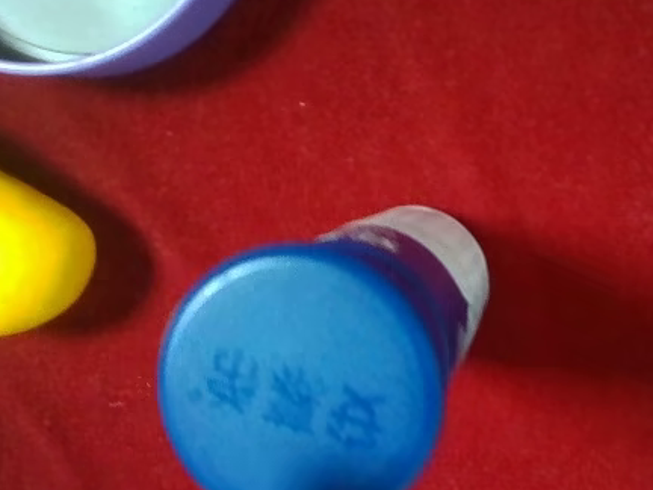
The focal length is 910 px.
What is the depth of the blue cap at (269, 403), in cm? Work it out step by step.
Physical span ≈ 4.8 cm
Endpoints: (178, 451), (424, 323)
Span in the image = √((424 - 178)² + (451 - 323)²) = 277 px
Distance from the camera = focal length · physical span / span in the image = 910 · 4.8 / 277 = 15.8 cm
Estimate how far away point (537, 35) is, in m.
0.307
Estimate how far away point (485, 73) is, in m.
0.310
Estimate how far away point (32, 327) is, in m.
0.314
